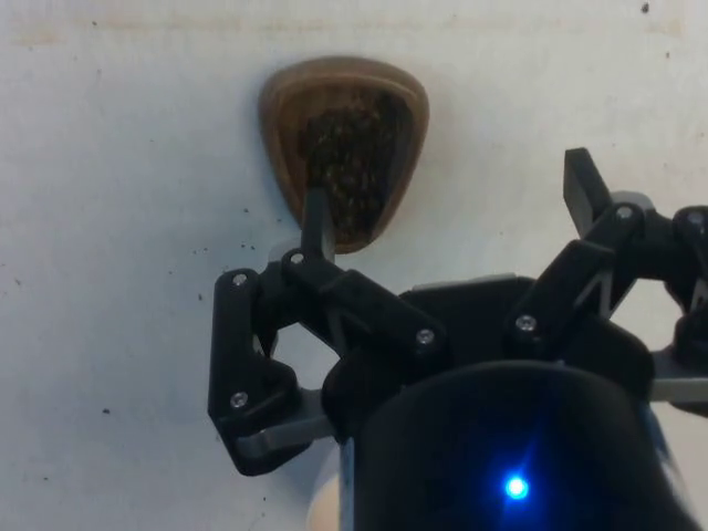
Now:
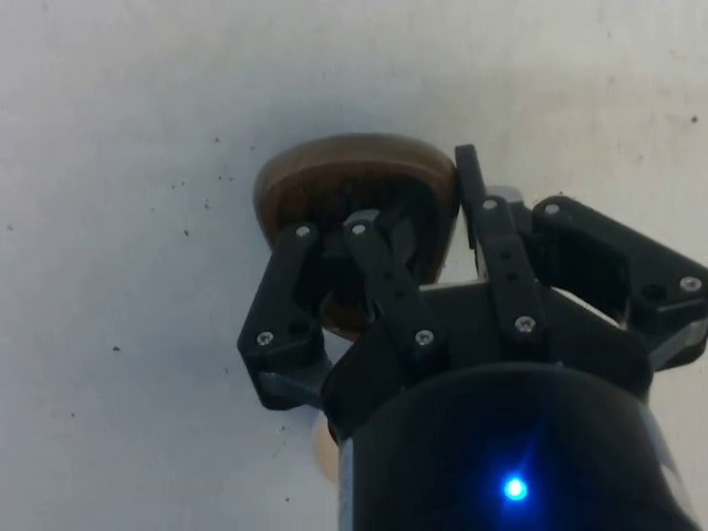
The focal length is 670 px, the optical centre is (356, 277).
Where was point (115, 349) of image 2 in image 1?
[105, 411]
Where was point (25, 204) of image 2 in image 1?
[39, 260]
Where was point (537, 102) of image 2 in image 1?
[545, 197]
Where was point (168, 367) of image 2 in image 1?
[157, 431]
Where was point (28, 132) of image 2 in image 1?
[56, 190]
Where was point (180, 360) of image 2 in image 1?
[172, 423]
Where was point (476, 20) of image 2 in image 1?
[500, 122]
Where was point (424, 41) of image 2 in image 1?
[452, 136]
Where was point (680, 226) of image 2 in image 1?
[660, 314]
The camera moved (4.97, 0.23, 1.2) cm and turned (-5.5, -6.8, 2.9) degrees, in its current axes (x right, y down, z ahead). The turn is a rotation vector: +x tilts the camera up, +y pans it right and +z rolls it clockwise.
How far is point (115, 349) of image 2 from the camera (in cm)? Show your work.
Match in image 1: (105, 411)
Lens distortion: small
With the camera's turn undone = (105, 411) rotated by (5.5, 6.8, -2.9) degrees = (200, 352)
Parallax in x = 200 - 115 = 85 px
Pixels from centre = 200 - 356 = -156 px
Depth = (focal length * move right - pixels from centre * move ahead) / parallax = (670 * 4.97 - (-156) * 1.2) / 85 = (3329.9 - (-187.2)) / 85 = 3517.1 / 85 = 41.4 cm
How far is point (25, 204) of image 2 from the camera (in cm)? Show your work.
Match in image 1: (39, 260)
Lens distortion: small
With the camera's turn undone = (39, 260) rotated by (5.5, 6.8, -2.9) degrees = (128, 211)
Parallax in x = 128 - 25 = 103 px
Pixels from centre = 128 - 356 = -228 px
Depth = (focal length * move right - pixels from centre * move ahead) / parallax = (670 * 4.97 - (-228) * 1.2) / 103 = (3329.9 - (-273.6)) / 103 = 3603.5 / 103 = 35.0 cm
